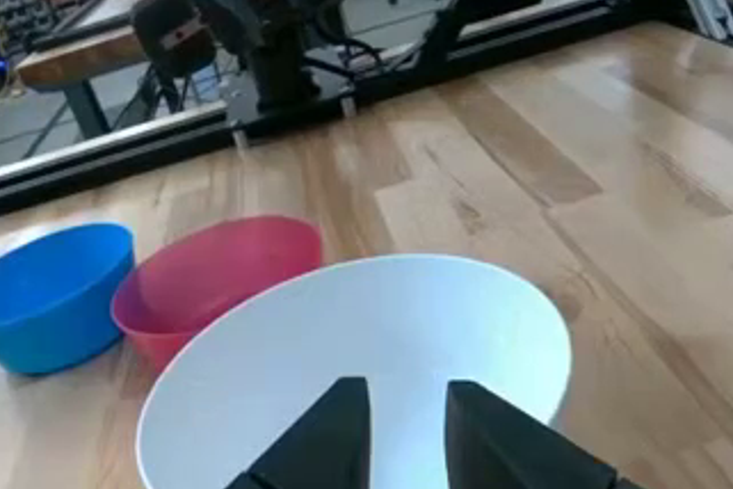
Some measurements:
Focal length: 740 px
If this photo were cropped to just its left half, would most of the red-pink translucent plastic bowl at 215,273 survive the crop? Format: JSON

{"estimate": "yes"}

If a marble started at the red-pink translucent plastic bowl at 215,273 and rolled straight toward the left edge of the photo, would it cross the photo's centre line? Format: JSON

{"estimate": "no"}

